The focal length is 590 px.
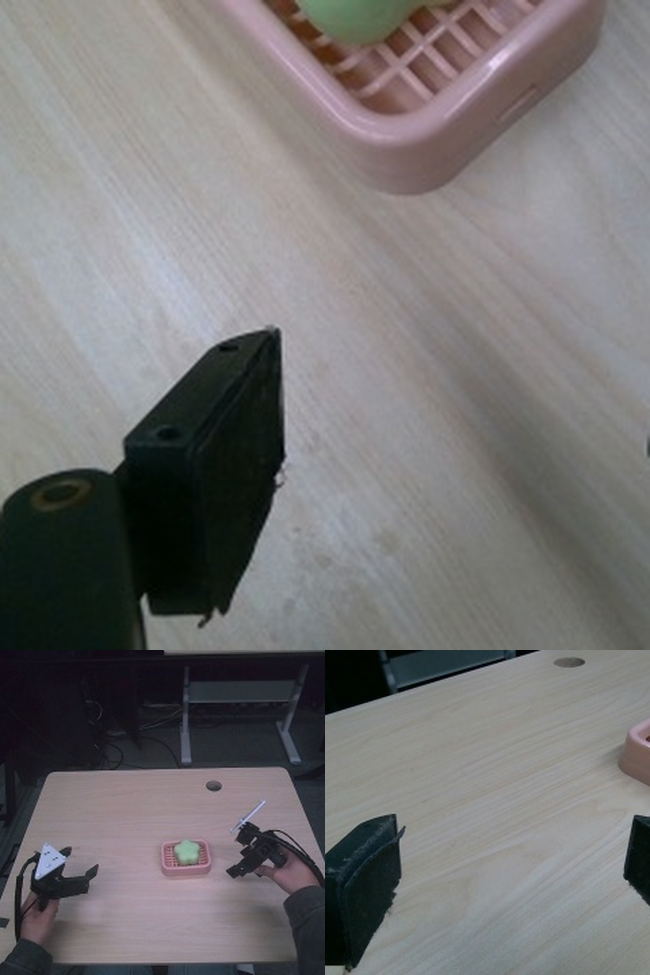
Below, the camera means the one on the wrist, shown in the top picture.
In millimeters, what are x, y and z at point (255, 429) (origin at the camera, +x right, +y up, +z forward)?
(-10, -15, 87)

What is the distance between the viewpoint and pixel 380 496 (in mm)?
165

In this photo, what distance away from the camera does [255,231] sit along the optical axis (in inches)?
7.06

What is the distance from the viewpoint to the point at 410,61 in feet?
0.509

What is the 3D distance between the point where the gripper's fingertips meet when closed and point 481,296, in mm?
56

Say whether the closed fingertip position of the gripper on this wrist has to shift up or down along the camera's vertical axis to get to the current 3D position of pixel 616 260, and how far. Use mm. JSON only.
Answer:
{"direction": "up", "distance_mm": 24}

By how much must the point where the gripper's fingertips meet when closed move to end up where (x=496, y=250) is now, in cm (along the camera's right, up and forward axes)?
(2.3, 2.7, 5.1)

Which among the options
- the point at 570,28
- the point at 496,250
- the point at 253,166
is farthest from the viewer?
the point at 253,166

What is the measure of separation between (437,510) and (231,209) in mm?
106

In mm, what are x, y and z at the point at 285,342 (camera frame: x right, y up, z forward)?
(-11, -5, 175)

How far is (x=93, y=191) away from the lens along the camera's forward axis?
193 millimetres

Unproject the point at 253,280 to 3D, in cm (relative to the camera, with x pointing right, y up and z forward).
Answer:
(-2.0, 1.3, 17.8)

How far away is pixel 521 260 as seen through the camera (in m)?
0.159

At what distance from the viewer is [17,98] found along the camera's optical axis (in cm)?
20.2

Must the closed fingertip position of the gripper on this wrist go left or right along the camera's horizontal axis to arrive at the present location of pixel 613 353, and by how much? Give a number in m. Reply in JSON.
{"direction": "right", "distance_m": 0.053}

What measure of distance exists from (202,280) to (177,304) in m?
0.010

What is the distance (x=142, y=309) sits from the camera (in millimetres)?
186

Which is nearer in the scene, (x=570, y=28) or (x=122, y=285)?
(x=570, y=28)

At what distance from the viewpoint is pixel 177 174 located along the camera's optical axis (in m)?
0.187

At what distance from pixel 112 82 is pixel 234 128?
0.143 ft

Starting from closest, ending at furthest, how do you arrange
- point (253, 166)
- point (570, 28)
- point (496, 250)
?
point (570, 28)
point (496, 250)
point (253, 166)

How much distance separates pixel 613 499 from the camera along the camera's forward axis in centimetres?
14.9

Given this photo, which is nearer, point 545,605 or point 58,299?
point 545,605

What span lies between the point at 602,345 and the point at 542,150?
0.057 metres

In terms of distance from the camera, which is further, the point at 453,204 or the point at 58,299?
the point at 58,299

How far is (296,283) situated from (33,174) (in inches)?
3.65

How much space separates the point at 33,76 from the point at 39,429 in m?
0.111
